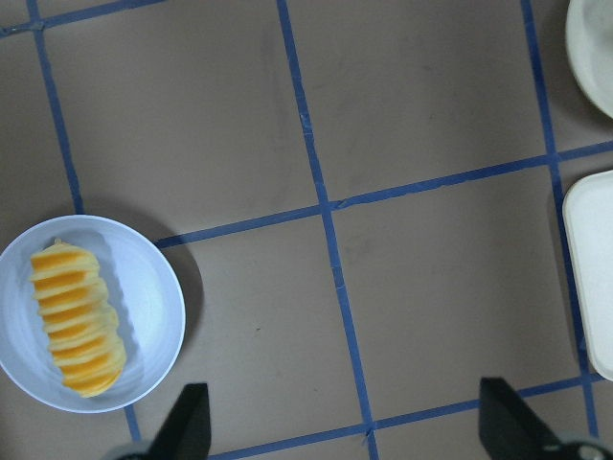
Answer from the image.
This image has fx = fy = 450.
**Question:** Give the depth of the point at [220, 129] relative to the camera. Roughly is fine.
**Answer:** 45 cm.

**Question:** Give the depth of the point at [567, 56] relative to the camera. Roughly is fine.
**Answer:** 45 cm.

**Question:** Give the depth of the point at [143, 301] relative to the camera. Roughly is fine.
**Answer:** 47 cm.

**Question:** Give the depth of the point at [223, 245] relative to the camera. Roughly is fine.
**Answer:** 46 cm.

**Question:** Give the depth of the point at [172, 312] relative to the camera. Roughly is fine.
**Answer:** 46 cm.

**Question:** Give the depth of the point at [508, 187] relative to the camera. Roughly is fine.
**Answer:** 46 cm.

